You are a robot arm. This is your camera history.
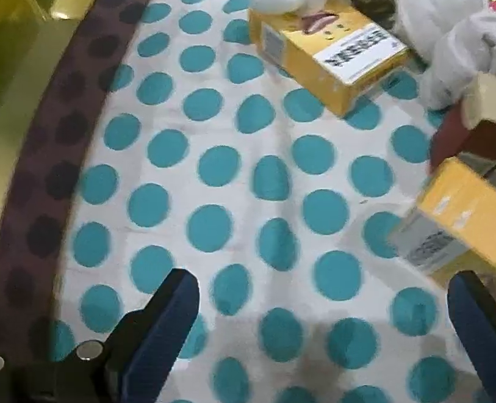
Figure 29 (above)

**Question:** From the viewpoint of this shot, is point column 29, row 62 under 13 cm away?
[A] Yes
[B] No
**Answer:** B

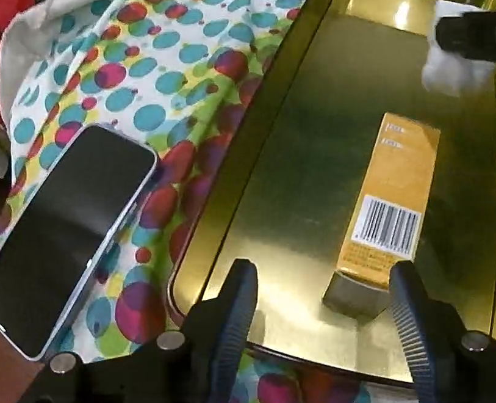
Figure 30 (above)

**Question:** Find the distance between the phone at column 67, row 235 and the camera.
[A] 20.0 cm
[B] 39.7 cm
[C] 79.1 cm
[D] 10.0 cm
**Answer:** A

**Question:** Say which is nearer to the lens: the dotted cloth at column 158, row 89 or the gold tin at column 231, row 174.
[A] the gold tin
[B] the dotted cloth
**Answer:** A

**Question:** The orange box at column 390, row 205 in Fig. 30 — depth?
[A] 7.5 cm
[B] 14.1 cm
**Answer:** B

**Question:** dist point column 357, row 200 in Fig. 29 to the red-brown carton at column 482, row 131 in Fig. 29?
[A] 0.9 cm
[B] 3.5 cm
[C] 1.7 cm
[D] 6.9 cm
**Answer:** D

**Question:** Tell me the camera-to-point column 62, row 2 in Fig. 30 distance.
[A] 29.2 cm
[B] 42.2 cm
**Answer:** A

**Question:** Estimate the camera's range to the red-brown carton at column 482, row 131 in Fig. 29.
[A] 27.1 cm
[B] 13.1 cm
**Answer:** B

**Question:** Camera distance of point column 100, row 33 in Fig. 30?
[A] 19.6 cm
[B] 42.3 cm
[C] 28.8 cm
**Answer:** C

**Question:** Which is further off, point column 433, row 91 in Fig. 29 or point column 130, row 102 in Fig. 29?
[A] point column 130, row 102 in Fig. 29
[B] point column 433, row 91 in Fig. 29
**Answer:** A

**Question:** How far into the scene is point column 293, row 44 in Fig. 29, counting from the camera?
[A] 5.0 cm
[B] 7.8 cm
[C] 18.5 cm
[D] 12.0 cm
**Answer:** C

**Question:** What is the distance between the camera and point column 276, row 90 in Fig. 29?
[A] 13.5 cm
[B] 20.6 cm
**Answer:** B

